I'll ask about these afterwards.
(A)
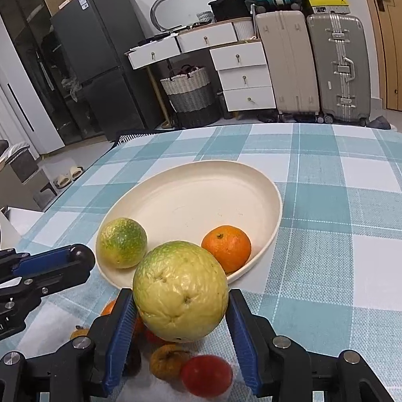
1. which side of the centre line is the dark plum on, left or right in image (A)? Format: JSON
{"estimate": "left"}
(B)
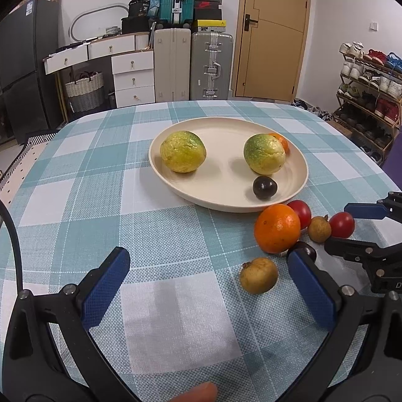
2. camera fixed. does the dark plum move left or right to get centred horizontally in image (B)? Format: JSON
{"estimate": "left"}
